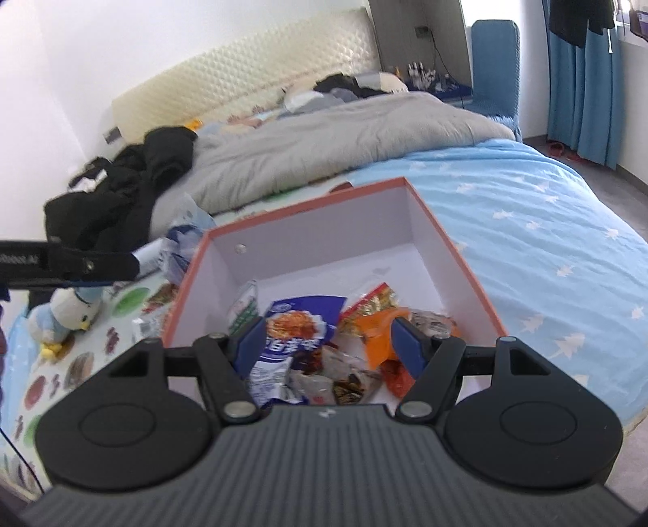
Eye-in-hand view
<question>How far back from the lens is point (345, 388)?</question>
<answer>Around 27.5 centimeters</answer>
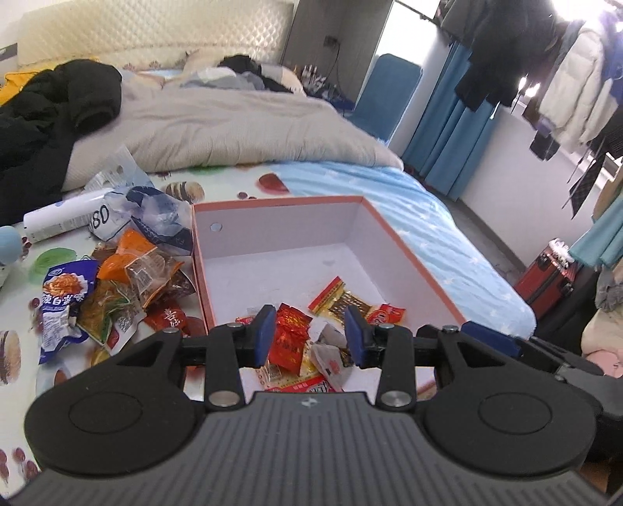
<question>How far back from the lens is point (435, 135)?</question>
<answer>Around 212.1 centimeters</answer>
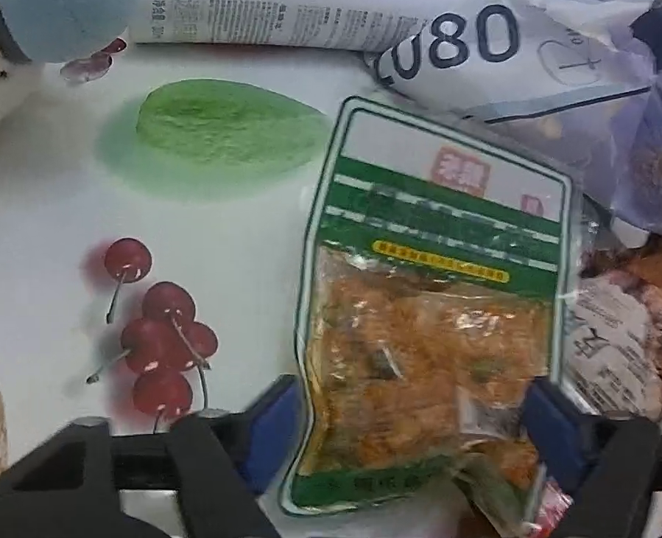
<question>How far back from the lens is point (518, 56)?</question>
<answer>Around 24.2 centimeters</answer>
